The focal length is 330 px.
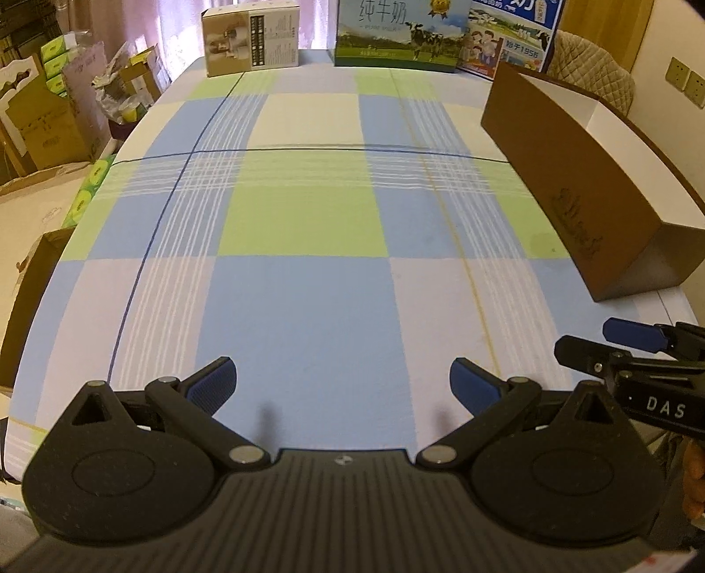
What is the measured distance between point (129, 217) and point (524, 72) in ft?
1.809

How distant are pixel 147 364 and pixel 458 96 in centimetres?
60.2

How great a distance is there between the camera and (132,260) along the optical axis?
0.252m

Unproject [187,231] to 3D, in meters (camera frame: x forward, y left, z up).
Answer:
(0.276, 0.145, 0.045)

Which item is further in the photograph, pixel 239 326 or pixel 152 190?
pixel 152 190

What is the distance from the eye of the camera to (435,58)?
0.551 metres

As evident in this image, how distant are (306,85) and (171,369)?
477 millimetres

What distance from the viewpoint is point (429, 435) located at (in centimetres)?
18.9

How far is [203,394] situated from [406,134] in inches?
15.65

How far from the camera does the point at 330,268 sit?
0.856 ft

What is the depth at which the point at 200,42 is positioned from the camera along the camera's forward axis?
1.115 m

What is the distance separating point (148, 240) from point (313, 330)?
18.1cm

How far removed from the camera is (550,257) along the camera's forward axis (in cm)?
28.9

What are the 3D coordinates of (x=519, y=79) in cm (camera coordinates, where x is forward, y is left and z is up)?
(32.1, -22.3, 25.8)

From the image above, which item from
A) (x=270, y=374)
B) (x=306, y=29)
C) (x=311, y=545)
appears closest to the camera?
(x=311, y=545)

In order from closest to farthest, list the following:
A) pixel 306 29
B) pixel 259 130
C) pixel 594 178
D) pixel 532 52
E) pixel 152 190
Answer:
pixel 594 178, pixel 152 190, pixel 259 130, pixel 532 52, pixel 306 29

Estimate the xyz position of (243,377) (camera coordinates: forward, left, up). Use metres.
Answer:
(0.203, 0.067, -0.064)

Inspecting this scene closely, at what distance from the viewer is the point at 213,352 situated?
212 millimetres

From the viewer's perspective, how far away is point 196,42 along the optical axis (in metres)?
1.108

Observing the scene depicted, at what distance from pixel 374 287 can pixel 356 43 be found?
517 millimetres

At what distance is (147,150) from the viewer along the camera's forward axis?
0.354 meters

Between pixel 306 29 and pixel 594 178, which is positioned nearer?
pixel 594 178

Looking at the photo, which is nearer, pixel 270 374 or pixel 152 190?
pixel 270 374
